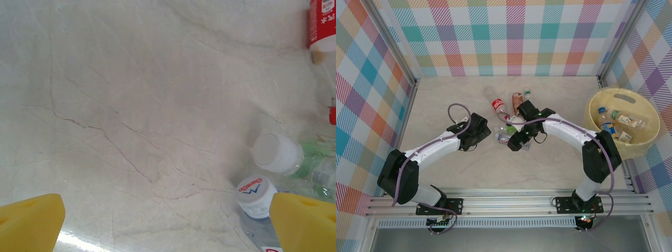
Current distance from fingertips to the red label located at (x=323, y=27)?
221 mm
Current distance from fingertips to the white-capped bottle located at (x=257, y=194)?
99 mm
